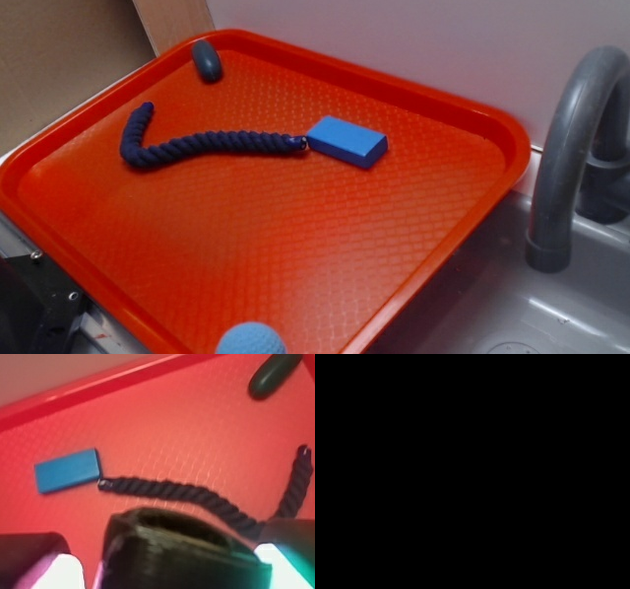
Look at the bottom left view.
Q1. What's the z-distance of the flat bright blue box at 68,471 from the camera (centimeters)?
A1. about 31.7 cm

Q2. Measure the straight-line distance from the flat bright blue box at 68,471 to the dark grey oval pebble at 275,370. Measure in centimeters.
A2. about 22.3 cm

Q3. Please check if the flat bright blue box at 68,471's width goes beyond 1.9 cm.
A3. yes

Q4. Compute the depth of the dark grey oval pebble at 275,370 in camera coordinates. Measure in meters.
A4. about 0.321 m

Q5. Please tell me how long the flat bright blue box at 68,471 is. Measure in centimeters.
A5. about 6.5 cm

